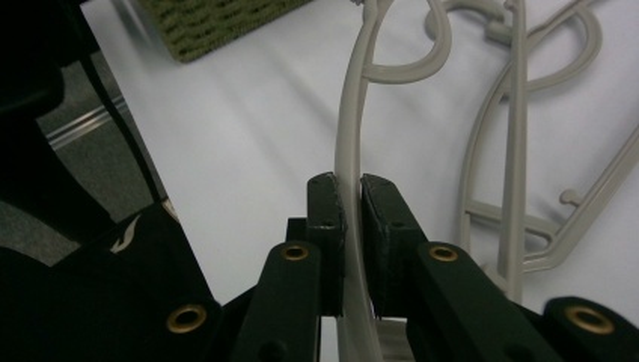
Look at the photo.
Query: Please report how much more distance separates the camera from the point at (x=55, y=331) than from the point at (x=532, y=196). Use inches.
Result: 1.4 in
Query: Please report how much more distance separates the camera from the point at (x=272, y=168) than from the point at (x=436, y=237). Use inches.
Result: 1.6 in
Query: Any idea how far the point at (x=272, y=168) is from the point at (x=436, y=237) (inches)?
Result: 4.9 in
